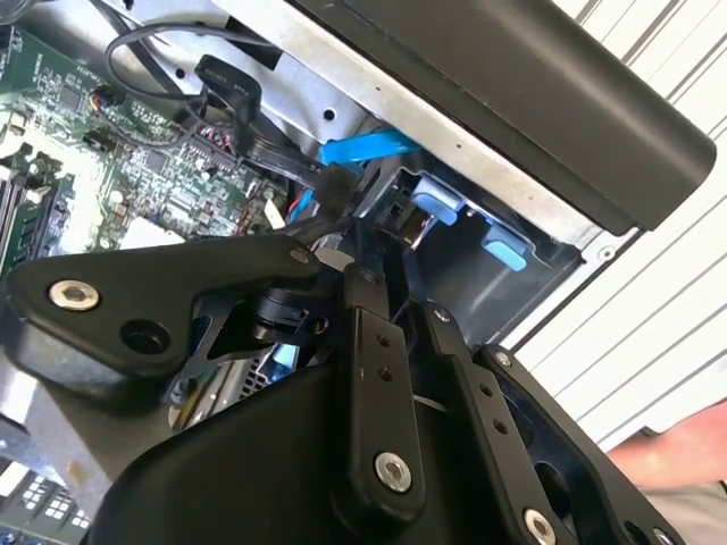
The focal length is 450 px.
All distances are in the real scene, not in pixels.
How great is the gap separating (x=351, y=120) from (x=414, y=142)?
6.8 centimetres

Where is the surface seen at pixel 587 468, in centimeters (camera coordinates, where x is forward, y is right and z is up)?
(9.0, 4.5, -4.0)

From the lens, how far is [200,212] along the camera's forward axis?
0.306 metres

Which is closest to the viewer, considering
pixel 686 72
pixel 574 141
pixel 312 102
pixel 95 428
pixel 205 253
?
pixel 95 428

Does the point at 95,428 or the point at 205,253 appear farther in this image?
the point at 205,253

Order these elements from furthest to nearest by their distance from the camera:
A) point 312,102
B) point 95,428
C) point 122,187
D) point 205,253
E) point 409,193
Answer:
point 122,187 → point 312,102 → point 409,193 → point 205,253 → point 95,428

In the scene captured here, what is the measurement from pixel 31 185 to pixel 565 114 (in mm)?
319

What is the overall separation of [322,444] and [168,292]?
37 mm

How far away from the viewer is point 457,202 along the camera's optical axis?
15.3cm

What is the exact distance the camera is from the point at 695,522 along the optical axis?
60.9 cm

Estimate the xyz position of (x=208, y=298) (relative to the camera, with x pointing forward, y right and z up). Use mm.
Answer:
(87, -30, -5)

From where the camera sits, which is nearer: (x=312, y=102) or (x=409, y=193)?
(x=409, y=193)

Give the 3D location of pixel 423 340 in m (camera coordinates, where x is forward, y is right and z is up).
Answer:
(0.115, 0.016, -0.018)

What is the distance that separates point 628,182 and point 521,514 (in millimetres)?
107

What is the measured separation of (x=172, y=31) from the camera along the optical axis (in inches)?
7.20

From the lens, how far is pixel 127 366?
2.51 inches

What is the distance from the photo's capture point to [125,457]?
2.45 inches

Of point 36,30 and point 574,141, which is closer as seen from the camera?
point 574,141

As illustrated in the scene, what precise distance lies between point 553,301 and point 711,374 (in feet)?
1.071

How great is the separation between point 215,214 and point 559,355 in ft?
0.963

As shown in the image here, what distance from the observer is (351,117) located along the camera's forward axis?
0.645ft

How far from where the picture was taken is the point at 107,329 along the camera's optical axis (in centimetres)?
6.6

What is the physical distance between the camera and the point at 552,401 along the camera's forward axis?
0.110 metres
